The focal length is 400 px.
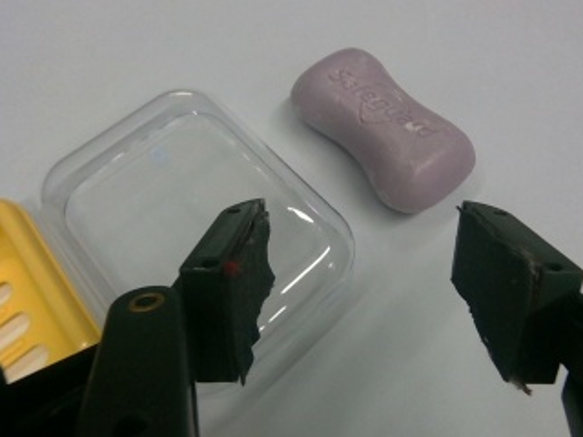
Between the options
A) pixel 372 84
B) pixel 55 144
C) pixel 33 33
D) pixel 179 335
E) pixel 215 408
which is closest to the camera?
pixel 179 335

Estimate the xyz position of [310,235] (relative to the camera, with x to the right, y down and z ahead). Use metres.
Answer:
(0.009, 0.008, 0.185)

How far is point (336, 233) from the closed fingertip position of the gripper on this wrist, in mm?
73

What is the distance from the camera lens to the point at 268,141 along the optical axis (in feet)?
0.686

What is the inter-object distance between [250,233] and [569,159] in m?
0.186

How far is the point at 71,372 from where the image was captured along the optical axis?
67 mm

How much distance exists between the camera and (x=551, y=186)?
0.185 meters

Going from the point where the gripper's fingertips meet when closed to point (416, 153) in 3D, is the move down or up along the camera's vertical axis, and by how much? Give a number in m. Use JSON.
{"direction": "up", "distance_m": 0.034}

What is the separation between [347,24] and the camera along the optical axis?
0.240 metres

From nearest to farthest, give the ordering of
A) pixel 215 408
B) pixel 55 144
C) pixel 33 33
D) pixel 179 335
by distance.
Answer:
1. pixel 179 335
2. pixel 215 408
3. pixel 55 144
4. pixel 33 33

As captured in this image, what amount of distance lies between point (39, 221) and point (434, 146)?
0.187m

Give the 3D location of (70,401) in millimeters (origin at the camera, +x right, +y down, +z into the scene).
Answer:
(-34, 29, 64)

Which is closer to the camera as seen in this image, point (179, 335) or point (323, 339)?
point (179, 335)

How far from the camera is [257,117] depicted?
0.708ft

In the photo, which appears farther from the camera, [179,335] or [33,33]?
[33,33]

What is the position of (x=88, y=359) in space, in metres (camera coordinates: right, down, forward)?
(-0.034, 0.024, 0.069)

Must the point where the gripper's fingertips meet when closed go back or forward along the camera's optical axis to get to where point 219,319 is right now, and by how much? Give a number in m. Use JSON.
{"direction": "back", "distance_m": 0.037}

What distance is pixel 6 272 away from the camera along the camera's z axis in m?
0.179

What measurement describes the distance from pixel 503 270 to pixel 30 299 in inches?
7.18

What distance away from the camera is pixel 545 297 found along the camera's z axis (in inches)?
2.63

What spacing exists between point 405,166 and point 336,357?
0.085 meters

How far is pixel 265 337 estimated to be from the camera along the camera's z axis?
6.61 inches

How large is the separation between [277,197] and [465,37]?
15.3 cm

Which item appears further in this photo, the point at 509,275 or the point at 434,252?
the point at 434,252

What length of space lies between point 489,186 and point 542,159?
3.4cm

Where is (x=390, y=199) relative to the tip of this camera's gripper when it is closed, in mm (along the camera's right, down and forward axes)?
(23, -15, 58)

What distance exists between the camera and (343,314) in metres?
0.169
